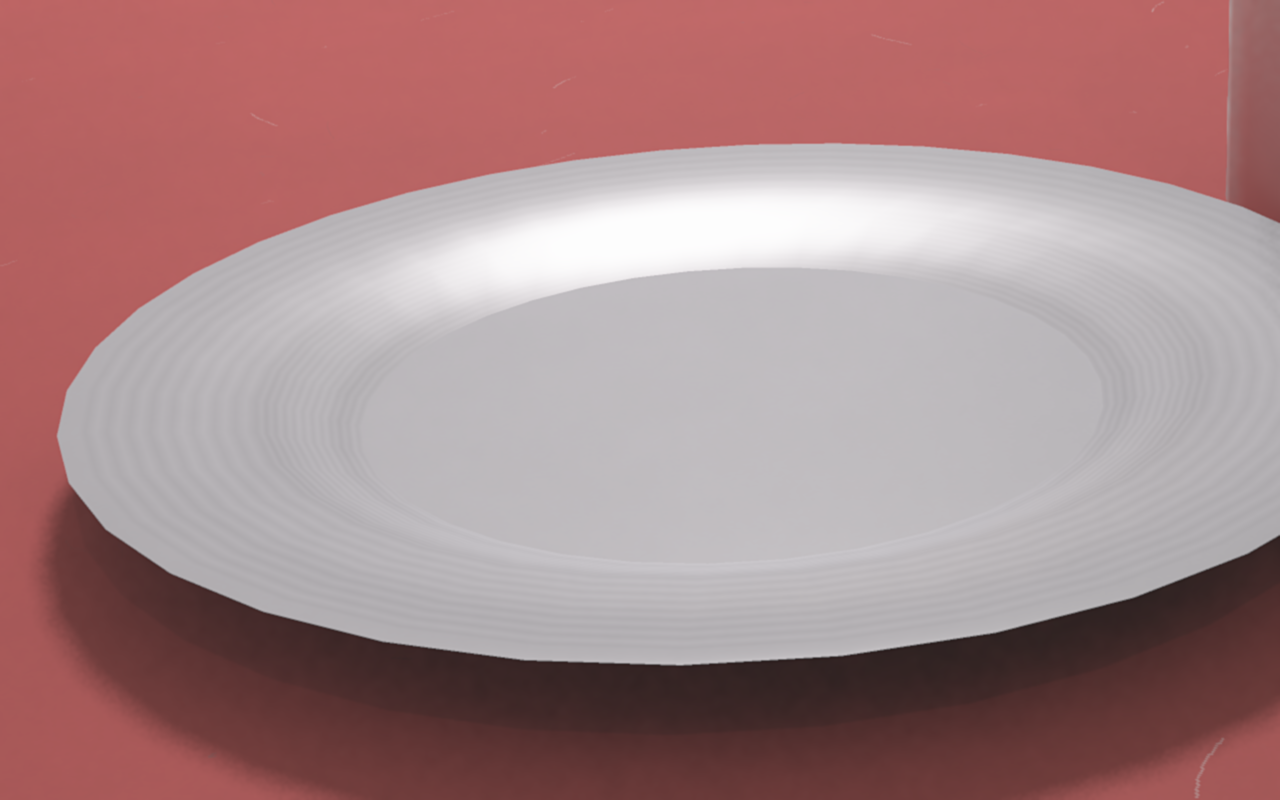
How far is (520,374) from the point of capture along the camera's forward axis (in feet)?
1.073

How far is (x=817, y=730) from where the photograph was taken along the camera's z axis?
23.3 cm

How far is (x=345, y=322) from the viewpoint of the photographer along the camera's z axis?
1.118 feet

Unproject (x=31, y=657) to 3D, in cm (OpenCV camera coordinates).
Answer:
(-7.8, 3.3, 26.1)

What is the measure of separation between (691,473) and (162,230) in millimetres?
179

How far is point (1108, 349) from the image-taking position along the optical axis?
1.041 ft

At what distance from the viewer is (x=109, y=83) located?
1.800 ft

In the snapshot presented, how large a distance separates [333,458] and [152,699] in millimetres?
57

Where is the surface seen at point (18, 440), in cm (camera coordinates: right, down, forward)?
(-10.0, 0.7, 32.6)

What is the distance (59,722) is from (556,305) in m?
0.135

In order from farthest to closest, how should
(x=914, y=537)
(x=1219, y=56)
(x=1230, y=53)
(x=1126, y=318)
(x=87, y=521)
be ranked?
(x=1219, y=56), (x=1230, y=53), (x=1126, y=318), (x=87, y=521), (x=914, y=537)

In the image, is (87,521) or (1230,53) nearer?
(87,521)

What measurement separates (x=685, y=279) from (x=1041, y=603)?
0.485 feet

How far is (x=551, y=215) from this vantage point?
0.379 metres

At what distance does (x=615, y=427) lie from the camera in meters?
0.305

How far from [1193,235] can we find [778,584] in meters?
0.134

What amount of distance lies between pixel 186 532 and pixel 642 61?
11.71 inches

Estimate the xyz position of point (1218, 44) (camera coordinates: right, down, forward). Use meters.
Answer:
(0.145, -0.089, 0.508)

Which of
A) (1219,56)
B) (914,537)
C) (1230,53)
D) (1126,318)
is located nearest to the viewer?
(914,537)

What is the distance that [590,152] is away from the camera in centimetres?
45.7

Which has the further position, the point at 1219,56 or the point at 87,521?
the point at 1219,56

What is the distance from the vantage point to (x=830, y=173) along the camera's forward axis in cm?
38.7
